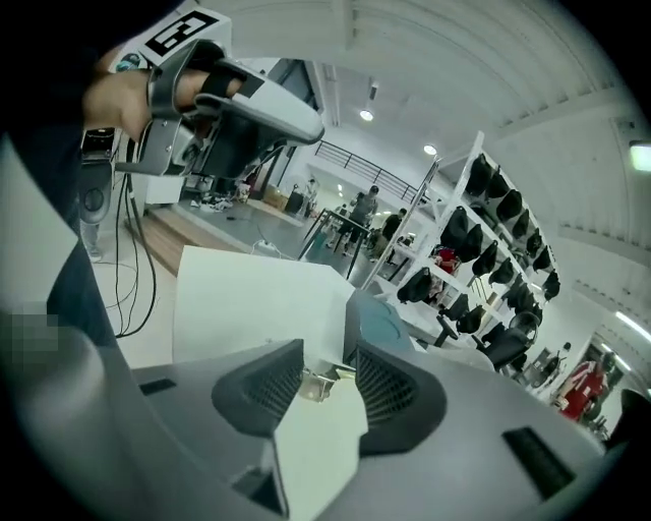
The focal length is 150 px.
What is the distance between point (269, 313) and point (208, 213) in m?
2.332

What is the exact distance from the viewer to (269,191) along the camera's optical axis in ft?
15.603

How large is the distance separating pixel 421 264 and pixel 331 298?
25.67 inches

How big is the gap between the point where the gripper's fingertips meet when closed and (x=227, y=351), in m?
0.205

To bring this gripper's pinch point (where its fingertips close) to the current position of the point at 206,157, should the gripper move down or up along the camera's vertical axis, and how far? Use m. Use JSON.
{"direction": "up", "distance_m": 0.147}

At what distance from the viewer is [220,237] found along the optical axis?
60.62 inches

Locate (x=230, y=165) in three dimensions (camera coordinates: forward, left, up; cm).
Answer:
(11.7, 9.2, 9.2)

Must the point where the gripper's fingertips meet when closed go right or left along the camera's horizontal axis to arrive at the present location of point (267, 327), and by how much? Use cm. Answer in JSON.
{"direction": "left", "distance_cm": 11.8}

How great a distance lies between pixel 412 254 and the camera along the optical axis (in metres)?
1.010

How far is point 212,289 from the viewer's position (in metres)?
0.287

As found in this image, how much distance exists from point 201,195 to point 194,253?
2.700 m

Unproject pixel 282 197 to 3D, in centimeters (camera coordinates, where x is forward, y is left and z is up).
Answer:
(492.4, 155.7, 222.5)

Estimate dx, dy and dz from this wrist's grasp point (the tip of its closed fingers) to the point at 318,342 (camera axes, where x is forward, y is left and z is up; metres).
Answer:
(0.215, 0.013, -0.125)

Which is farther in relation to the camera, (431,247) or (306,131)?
(431,247)

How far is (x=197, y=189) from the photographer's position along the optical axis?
2.031 metres

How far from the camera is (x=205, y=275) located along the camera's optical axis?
1.011 ft

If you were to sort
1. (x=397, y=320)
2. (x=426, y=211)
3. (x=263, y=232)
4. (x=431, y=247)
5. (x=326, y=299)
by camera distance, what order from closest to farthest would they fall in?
(x=397, y=320), (x=326, y=299), (x=431, y=247), (x=426, y=211), (x=263, y=232)

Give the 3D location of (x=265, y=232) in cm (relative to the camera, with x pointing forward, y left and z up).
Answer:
(241.1, 101.9, 50.0)

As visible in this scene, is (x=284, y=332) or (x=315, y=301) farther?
(x=315, y=301)

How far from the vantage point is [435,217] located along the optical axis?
0.836 meters

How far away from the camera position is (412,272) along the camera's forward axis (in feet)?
2.829

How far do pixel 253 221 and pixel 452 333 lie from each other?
3054 millimetres

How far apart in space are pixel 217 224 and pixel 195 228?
0.336 meters

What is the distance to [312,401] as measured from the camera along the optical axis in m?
0.205

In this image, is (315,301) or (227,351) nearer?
(227,351)

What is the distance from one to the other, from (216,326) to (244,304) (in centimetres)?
8.4

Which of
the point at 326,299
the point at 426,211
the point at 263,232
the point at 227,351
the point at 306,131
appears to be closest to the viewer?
the point at 306,131
